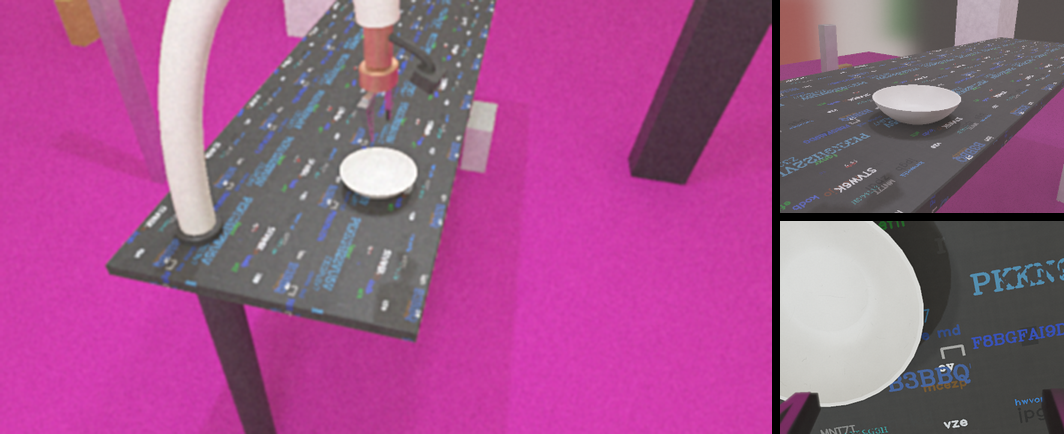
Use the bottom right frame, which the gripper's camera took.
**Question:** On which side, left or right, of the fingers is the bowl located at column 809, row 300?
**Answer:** Left

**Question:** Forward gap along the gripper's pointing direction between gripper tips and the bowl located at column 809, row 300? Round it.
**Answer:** 0.20 m

